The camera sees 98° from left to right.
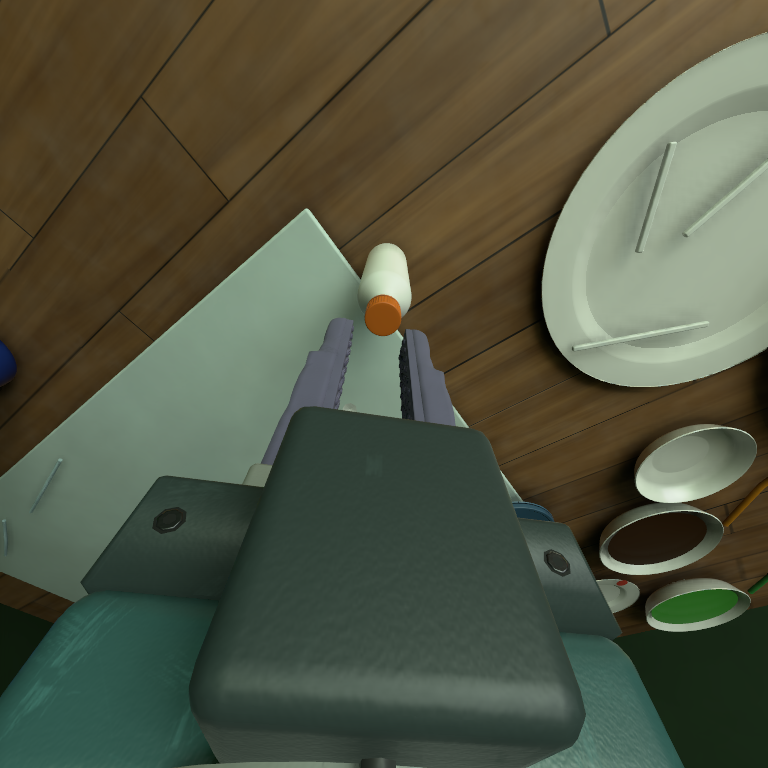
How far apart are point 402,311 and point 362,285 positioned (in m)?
0.041

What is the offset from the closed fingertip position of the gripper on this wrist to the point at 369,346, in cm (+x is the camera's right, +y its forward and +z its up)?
(-1.6, 28.1, 2.8)

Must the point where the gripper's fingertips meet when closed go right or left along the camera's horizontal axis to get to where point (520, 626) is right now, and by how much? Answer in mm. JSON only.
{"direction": "right", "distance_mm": 16}

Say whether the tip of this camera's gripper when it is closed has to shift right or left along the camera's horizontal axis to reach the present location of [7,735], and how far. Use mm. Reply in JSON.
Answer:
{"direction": "left", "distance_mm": 34}

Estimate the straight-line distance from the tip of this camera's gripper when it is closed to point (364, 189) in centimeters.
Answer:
26.9

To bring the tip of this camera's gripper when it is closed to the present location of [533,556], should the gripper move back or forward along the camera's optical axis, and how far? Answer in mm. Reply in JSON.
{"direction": "back", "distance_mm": 107}

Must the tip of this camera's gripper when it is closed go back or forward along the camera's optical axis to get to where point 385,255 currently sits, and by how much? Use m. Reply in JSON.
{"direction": "forward", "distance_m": 0.161}

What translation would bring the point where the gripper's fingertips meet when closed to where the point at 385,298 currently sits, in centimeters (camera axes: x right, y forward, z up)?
(0.5, 8.1, 4.2)

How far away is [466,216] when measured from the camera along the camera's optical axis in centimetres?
37.1

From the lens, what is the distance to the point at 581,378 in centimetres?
48.1

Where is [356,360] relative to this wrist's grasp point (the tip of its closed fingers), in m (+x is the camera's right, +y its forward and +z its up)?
(-0.035, 0.293, 0.010)

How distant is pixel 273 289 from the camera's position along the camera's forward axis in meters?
0.408

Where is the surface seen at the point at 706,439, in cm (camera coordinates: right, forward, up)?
(51.7, 52.9, -8.9)

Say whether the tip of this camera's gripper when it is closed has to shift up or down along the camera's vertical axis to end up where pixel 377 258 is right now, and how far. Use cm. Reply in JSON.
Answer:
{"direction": "up", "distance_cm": 10.0}

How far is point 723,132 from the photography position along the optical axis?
32.2 cm

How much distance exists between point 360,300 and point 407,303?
4.1 cm

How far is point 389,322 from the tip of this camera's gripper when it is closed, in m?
0.087

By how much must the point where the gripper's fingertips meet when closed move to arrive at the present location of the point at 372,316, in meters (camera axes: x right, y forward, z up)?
(-0.005, 0.081, 0.028)

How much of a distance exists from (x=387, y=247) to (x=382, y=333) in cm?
15.4

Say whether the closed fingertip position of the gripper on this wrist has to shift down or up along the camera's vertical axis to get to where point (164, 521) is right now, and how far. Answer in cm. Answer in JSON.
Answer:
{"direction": "down", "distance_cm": 4.5}
